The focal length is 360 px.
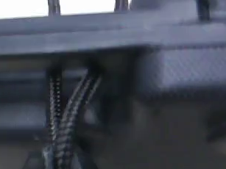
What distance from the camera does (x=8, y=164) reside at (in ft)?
0.568

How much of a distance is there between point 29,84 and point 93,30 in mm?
45

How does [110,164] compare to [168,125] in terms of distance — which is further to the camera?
[110,164]

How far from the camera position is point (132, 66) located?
125 mm

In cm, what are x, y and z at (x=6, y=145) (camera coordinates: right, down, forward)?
(-4.5, 2.6, 14.9)

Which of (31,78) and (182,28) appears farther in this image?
(31,78)

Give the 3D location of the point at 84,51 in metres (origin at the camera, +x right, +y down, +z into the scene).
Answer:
(-0.009, -0.011, 0.118)

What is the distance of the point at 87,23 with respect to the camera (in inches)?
4.83

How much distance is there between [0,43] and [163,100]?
57 mm

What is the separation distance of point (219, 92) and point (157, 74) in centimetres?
1.9

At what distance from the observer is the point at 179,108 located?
12.2 centimetres

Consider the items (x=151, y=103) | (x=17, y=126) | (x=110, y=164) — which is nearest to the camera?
(x=151, y=103)

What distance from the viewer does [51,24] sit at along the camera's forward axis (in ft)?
0.402

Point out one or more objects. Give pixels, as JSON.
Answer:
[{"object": "black cord", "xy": [64, 124]}]

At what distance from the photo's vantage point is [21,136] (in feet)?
0.479

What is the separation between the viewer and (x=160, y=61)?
0.118 m

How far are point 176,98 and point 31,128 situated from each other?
0.061m

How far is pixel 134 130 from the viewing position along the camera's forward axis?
5.45 inches
